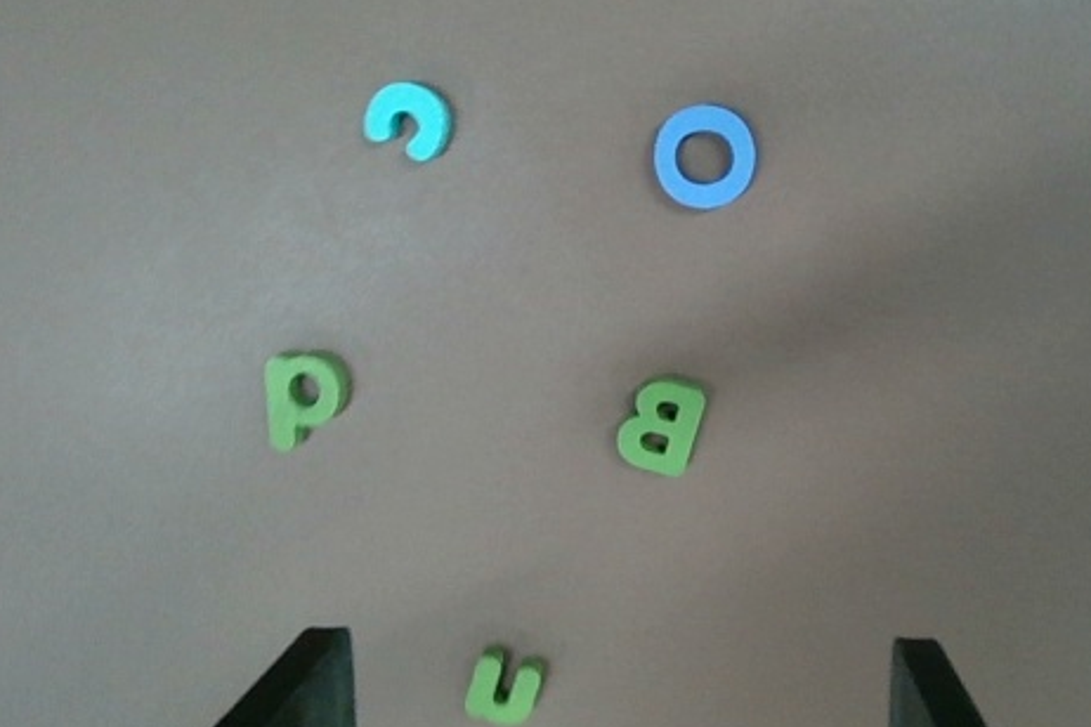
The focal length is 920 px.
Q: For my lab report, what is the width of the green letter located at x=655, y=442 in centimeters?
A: 2.1 centimeters.
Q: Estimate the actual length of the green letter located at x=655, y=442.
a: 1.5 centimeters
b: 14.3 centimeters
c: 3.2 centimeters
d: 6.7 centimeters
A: c
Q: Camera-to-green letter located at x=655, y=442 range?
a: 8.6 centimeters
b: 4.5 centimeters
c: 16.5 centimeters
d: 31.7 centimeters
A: d
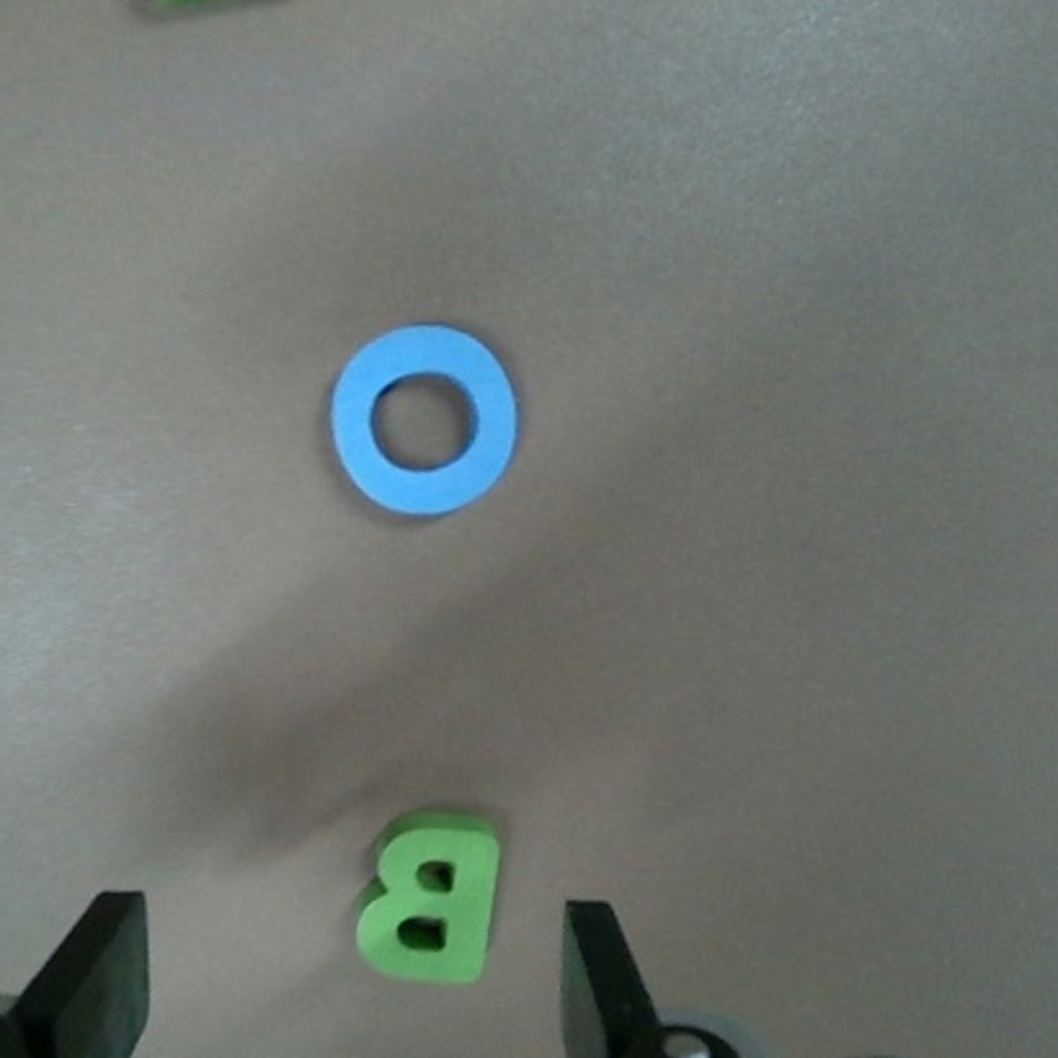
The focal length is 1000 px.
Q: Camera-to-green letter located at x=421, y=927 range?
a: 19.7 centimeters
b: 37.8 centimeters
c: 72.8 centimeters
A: a
